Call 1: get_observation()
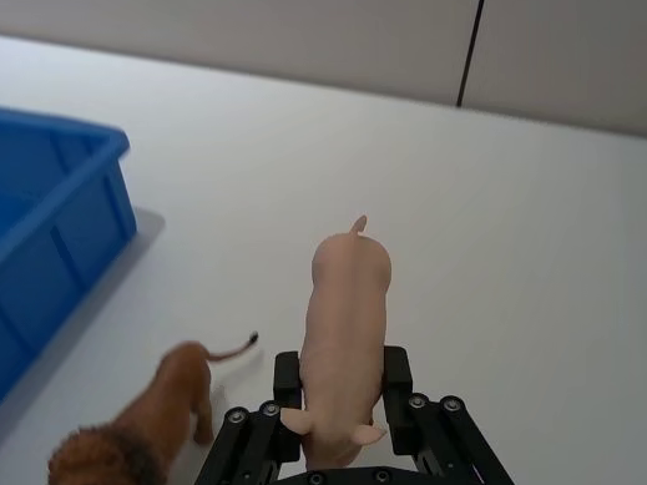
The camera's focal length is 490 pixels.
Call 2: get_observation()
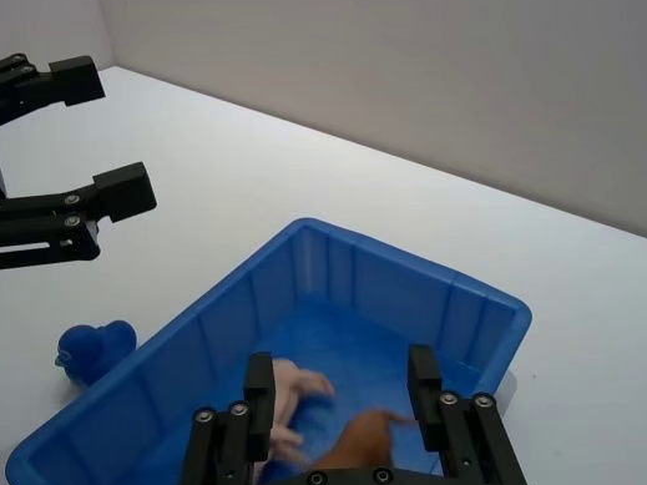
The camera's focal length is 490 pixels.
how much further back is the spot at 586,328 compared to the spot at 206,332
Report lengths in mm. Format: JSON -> {"value_mm": 69}
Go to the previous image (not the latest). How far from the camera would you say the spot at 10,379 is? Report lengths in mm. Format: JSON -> {"value_mm": 245}
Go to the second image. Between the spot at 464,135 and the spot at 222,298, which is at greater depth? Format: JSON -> {"value": "spot at 464,135"}
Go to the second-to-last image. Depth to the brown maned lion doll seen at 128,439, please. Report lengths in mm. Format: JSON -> {"value_mm": 164}
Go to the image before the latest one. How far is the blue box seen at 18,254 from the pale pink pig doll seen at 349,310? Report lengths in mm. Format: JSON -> {"value_mm": 162}
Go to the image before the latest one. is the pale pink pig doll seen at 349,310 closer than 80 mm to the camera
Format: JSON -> {"value": false}
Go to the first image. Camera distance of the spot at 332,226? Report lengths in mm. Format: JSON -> {"value_mm": 343}
